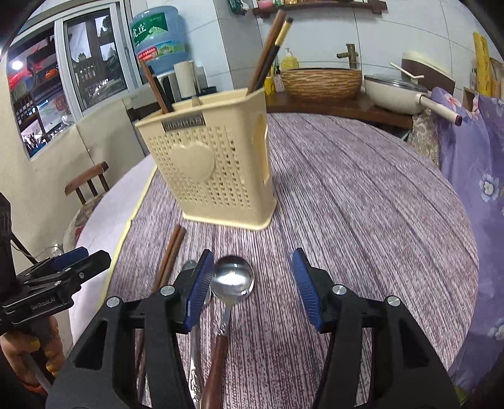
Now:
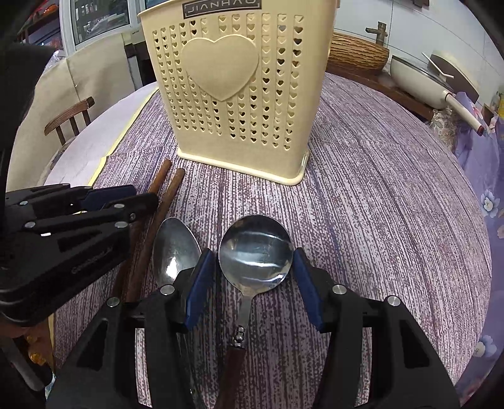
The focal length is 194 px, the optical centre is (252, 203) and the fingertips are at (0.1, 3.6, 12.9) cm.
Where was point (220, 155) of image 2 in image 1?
[211, 216]
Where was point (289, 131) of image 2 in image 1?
[246, 196]
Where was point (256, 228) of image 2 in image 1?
[230, 262]
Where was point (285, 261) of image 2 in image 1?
[249, 280]
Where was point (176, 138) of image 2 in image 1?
[180, 206]
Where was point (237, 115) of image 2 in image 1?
[213, 190]
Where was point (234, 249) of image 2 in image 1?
[217, 276]
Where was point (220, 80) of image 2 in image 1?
[197, 171]
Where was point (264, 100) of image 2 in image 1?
[225, 179]
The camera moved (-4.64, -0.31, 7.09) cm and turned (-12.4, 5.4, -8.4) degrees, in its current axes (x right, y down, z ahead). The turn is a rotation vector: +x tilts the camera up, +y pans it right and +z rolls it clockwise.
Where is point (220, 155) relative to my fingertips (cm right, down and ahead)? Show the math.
Match in image 1: (211, 216)
Lens distortion: small
Without the rotation = (211, 216) rotated by (12.4, -5.4, 8.4) degrees = (192, 166)
Parallax in x = 192 - 220 = -28 px
Pixels from centre = 192 - 252 = -60 px
Depth = (focal length × move right - pixels from centre × move ahead) / parallax = (194 × (-4.64) - (-60) × 7.09) / (-28) = (-900.16 - (-425.4)) / (-28) = -474.76 / (-28) = 17.0 cm
Right of the camera = (x - centre x) × depth / focal length = (220 - 252) × 17.0 / 194 = -2.8 cm
Down from the camera = (y - centre y) × depth / focal length = (155 - 203) × 17.0 / 194 = -4.2 cm
Offset = (right, down, depth) - fingertips = (-2.8, -4.2, 17.0) - (0.1, 3.6, 12.9) = (-2.9, -7.8, 4.1) cm
Between the fingers? no
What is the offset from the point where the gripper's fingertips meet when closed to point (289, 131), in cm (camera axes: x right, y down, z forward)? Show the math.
Match in image 1: (246, 196)
Lens distortion: small
Without the rotation = (246, 196) rotated by (12.4, -5.4, 8.4) degrees = (231, 151)
Parallax in x = 231 - 289 = -58 px
Pixels from centre = 231 - 252 = -21 px
Depth = (focal length × move right - pixels from centre × move ahead) / parallax = (194 × (-4.64) - (-21) × 7.09) / (-58) = (-900.16 - (-148.89)) / (-58) = -751.27 / (-58) = 13.0 cm
Right of the camera ≈ 2.6 cm
Down from the camera ≈ -5.1 cm
Offset = (right, down, depth) - fingertips = (2.6, -5.1, 13.0) - (0.1, 3.6, 12.9) = (2.5, -8.7, 0.1) cm
Between the fingers? no
